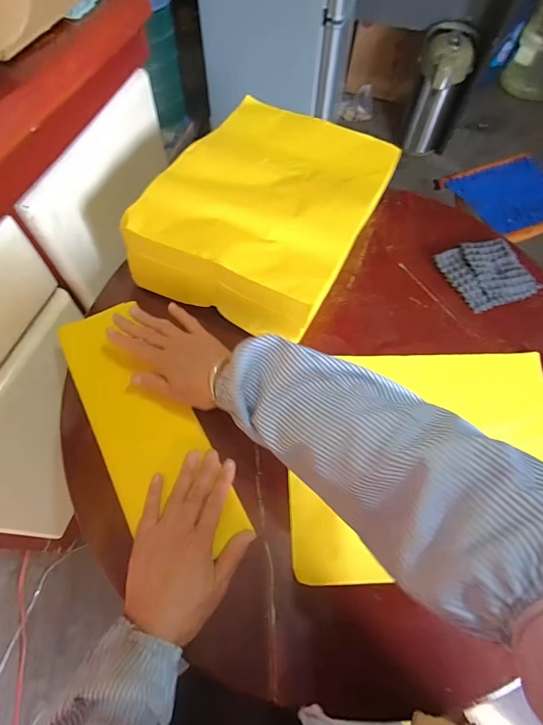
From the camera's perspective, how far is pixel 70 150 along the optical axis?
50.2cm

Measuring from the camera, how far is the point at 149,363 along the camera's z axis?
1.470 ft

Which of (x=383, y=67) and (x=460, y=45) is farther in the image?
(x=383, y=67)

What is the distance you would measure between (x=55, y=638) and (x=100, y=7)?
3.520ft

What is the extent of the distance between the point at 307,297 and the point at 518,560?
0.313 m

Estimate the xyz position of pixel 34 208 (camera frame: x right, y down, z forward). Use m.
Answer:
(-0.296, -0.192, 0.472)

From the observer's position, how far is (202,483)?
1.371ft

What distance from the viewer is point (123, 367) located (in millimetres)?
502

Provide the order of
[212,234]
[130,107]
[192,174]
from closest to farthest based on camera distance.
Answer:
[212,234]
[192,174]
[130,107]

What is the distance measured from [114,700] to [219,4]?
4.523ft

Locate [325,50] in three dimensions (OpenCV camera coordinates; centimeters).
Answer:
(14.0, -81.1, 98.4)

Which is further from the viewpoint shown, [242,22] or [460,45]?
[460,45]

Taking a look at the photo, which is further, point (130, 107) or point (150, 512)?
point (130, 107)

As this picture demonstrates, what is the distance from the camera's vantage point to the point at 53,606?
783 mm

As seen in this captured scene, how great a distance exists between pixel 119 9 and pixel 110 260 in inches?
13.06

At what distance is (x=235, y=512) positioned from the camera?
416mm

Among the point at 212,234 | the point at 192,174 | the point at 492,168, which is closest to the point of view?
the point at 212,234

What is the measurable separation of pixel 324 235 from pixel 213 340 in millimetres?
191

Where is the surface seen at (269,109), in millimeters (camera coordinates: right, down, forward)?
(-4, -410, 613)

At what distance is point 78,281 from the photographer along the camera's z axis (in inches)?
22.84

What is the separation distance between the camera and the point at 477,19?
134.1 centimetres

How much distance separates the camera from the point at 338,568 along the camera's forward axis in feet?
1.293

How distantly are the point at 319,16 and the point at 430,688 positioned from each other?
132.0cm
